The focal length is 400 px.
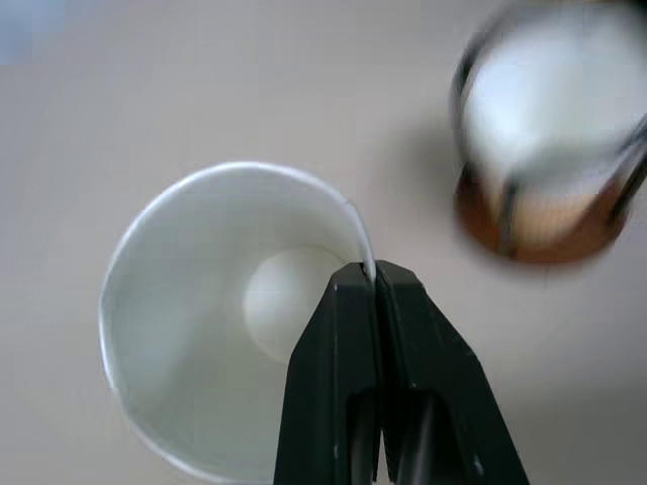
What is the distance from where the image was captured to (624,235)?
0.731 feet

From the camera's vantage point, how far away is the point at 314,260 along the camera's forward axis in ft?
0.491

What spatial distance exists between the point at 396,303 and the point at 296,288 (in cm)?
8.3

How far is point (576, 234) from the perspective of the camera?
0.737 feet

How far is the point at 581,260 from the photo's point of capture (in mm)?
227

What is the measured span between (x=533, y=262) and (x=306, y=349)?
21.4 cm

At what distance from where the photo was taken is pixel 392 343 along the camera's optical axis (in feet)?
0.215

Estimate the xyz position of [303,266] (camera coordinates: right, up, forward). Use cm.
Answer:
(-0.8, -0.8, 15.1)

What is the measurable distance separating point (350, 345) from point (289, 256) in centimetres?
9.3

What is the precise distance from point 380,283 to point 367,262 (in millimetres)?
10

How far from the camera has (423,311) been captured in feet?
0.229

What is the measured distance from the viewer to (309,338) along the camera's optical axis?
6.8 centimetres

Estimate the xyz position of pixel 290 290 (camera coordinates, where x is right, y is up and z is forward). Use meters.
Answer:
(-0.013, -0.018, 0.151)

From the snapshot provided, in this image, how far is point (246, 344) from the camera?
14.6 cm

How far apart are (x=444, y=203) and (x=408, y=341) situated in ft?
0.721

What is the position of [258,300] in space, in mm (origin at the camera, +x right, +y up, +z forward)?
(-25, -22, 154)

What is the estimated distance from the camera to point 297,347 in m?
0.068
